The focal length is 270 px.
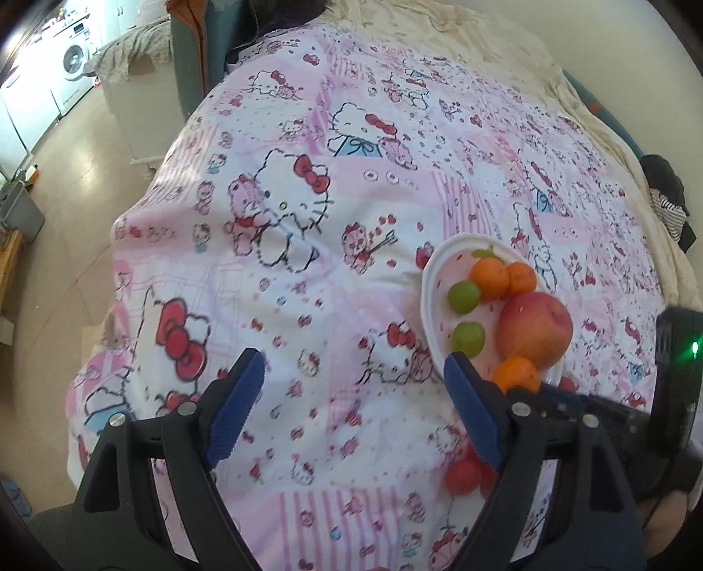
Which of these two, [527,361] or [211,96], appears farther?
[211,96]

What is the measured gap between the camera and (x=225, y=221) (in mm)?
193

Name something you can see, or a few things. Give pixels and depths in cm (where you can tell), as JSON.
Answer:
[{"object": "plate", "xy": [429, 281], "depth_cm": 22.8}, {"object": "floor", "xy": [66, 185]}, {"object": "held mandarin", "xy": [516, 374], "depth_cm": 17.7}, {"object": "apple", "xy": [534, 336], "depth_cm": 19.3}]

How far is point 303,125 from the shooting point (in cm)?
26.2

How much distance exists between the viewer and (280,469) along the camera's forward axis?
0.15m

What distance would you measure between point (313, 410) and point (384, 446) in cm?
6.0

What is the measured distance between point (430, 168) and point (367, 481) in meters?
0.32

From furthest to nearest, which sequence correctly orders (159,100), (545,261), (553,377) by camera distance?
(159,100)
(545,261)
(553,377)

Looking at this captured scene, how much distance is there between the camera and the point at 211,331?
0.539 feet

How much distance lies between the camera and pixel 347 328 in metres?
0.20

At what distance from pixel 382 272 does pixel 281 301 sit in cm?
9.2

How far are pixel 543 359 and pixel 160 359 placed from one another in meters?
0.30

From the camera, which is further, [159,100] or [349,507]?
[159,100]

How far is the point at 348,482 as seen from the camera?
0.498ft

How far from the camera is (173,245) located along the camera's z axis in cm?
18.6

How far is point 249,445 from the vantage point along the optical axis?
0.15 meters

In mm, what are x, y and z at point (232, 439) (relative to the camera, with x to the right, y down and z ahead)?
(-41, 54, 74)

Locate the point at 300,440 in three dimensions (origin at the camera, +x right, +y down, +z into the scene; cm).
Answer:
(-3.7, 11.2, 16.5)
